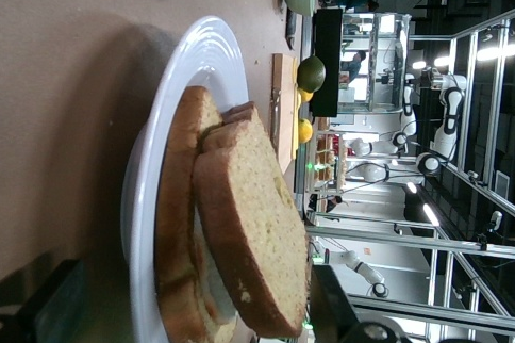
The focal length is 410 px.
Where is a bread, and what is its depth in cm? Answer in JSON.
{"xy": [253, 228], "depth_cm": 19.7}
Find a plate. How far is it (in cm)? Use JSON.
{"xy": [205, 60], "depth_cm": 23.8}
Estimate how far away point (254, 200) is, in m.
0.215
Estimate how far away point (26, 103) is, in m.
0.141
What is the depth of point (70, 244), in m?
0.170
